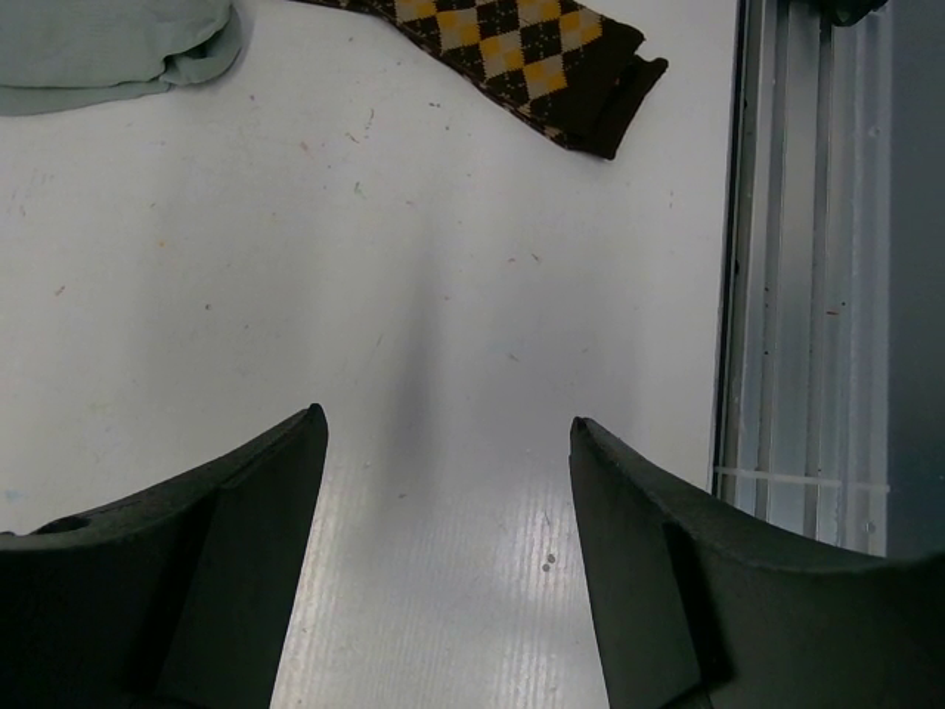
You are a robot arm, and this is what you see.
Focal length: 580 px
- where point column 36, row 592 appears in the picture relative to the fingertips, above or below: Below
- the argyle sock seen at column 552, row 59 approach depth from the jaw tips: 26.7 centimeters
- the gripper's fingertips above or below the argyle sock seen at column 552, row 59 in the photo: Below
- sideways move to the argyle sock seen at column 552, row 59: Right by 5.0 centimeters
